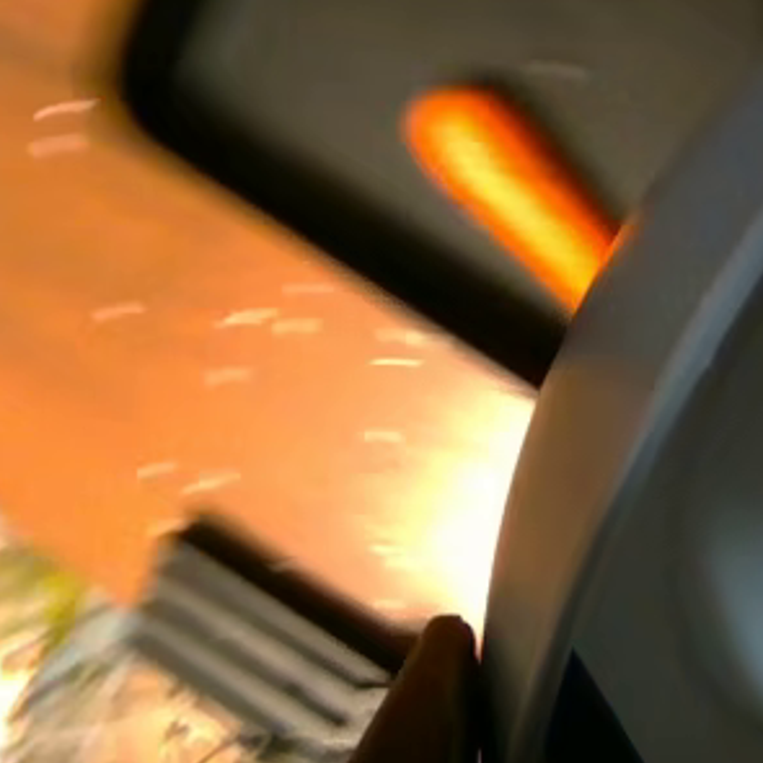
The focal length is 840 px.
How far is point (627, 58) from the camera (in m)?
0.280
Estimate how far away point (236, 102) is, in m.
0.318
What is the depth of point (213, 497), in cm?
35.3
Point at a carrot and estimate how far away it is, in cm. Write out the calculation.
Position in the image: (484, 156)
Edge pixels: (479, 221), (550, 146)
Size in the image = √((550 - 479)² + (221 - 146)²) = 103 px
True size ≈ 3.6 cm
Depth = focal length · true size / size in the image = 840 · 3.6 / 103 = 29.4 cm
